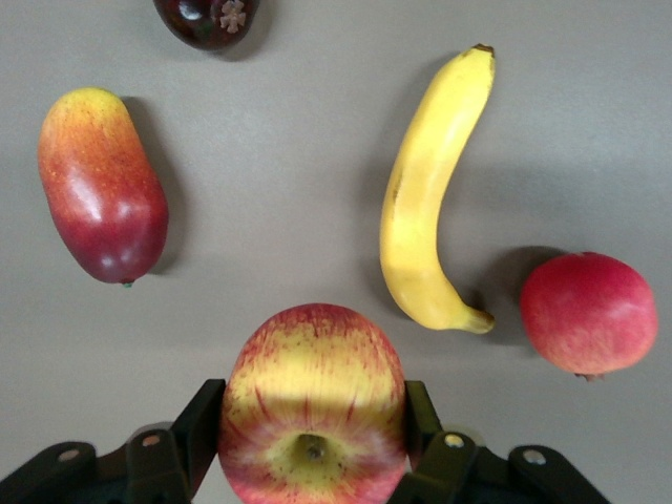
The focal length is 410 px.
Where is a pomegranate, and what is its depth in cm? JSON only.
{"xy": [589, 314], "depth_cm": 23.4}
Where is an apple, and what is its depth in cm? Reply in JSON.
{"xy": [311, 424], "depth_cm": 12.9}
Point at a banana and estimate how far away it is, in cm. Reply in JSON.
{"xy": [454, 102], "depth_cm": 23.9}
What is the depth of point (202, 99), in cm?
27.4
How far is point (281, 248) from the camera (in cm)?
29.9
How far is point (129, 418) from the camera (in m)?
0.336
